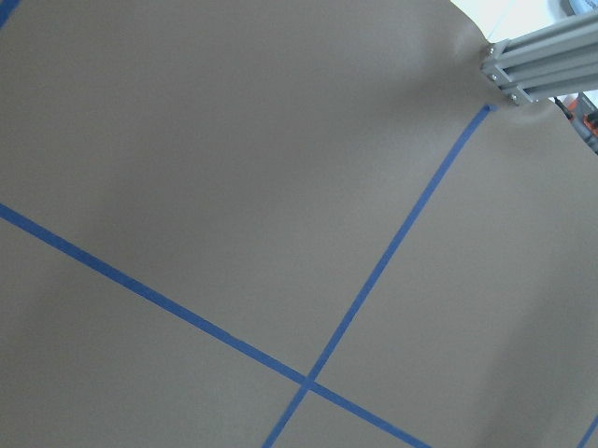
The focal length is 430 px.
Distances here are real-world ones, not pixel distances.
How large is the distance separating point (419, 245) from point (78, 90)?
1.167ft

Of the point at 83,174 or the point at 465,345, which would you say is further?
the point at 465,345

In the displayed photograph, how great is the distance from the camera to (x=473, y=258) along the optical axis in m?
0.49

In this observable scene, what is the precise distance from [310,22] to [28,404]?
0.43m

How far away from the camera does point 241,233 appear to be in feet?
1.35

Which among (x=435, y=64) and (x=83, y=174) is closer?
(x=83, y=174)

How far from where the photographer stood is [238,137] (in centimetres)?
40.0

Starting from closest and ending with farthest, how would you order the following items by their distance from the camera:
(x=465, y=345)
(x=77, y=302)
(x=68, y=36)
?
(x=68, y=36) → (x=77, y=302) → (x=465, y=345)

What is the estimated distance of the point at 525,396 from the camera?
53.6 centimetres

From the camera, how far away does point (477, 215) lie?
0.48 m

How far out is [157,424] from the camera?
41.4cm

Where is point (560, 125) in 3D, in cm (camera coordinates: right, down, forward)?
(29.7, -11.5, 49.4)

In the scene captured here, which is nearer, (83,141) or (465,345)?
(83,141)

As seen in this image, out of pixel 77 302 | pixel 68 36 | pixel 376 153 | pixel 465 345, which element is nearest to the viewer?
pixel 68 36

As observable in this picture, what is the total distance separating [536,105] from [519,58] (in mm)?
96

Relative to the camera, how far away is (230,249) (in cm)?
41.2

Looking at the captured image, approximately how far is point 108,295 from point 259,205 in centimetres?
15.7

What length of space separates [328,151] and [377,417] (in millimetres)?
296

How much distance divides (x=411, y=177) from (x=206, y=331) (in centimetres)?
25.8

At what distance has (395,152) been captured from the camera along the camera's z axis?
0.45 meters

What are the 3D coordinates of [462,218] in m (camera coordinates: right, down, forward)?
(0.180, -0.008, 0.477)

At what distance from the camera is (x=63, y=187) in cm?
36.6

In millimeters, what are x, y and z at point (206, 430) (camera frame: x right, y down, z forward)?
(-91, 201, 428)
